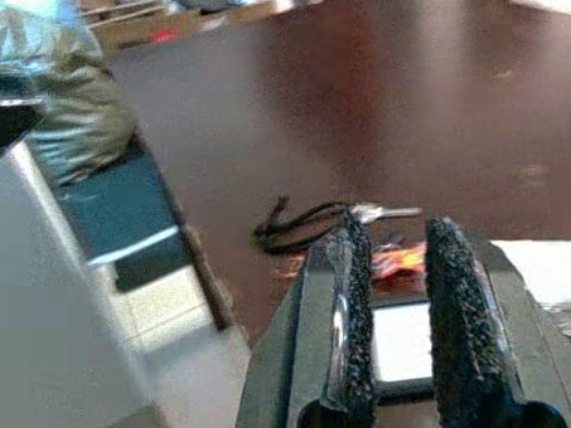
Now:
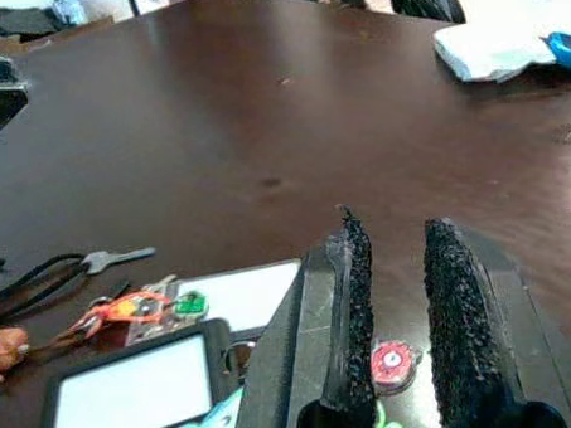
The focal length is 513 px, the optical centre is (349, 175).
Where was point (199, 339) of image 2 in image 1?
hidden
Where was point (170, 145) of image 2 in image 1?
[403, 119]
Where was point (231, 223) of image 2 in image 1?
[488, 197]
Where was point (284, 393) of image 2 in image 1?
on the gripper
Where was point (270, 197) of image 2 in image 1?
[521, 178]
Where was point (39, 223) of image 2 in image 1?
[299, 172]
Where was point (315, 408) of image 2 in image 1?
on the gripper
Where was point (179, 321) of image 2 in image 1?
hidden
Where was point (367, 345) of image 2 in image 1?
on the gripper
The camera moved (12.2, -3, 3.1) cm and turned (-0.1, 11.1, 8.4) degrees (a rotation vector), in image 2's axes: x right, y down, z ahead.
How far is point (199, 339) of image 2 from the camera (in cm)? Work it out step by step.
Same point in image 1: hidden, so can't triangulate
Depth ≈ 29.3 cm
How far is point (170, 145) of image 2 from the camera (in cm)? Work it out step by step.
Same point in image 1: (403, 119)
Lens distortion: small
With the camera's turn undone = (403, 119) rotated by (0.1, -11.1, -8.4) degrees = (295, 118)
Parallax in x = 295 - 170 = 125 px
Pixels from centre = 295 - 349 = -54 px
Depth = (focal length * move right - pixels from centre * move ahead) / parallax = (513 * 12.2 - (-54) * 3.1) / 125 = (6258.6 - (-167.4)) / 125 = 6426 / 125 = 51.4 cm
